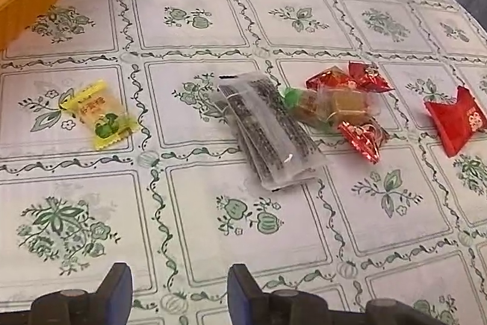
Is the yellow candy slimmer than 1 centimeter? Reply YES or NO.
NO

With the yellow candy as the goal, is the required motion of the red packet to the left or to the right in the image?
left

